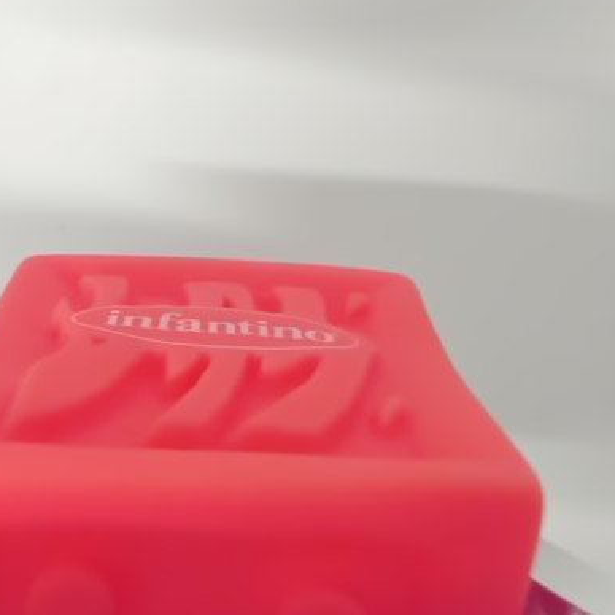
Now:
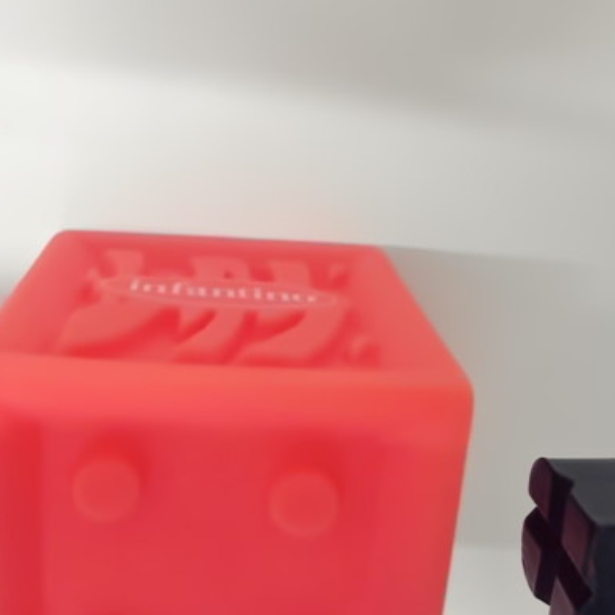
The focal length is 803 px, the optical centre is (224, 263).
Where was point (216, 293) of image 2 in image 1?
moved
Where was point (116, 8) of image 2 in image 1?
[148, 11]
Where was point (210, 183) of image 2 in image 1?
[216, 139]
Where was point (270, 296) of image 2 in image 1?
moved
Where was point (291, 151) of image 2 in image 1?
[275, 115]
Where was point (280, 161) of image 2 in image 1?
[267, 122]
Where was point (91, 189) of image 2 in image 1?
[129, 144]
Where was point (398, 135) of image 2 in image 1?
[353, 103]
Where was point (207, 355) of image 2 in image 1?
moved
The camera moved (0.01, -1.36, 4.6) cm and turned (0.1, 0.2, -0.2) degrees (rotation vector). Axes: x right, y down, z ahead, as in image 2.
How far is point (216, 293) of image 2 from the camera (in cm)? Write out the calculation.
In image 1: it moved, so can't triangulate
Depth ≈ 10.9 cm
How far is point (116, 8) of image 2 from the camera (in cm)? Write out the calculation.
In image 1: (148, 11)
Lens distortion: small
With the camera's turn undone = (148, 11) rotated by (-0.1, -0.2, 0.2) degrees = (146, 12)
Disparity in x = 146 - 116 = 30 px
Pixels from centre = 146 - 224 = -78 px
Depth = (focal length * move right - pixels from centre * move ahead) / disparity = (803 * 0.01 - (-78) * 4.6) / 30 = (8.03 - (-358.8)) / 30 = 366.83 / 30 = 12.2 cm
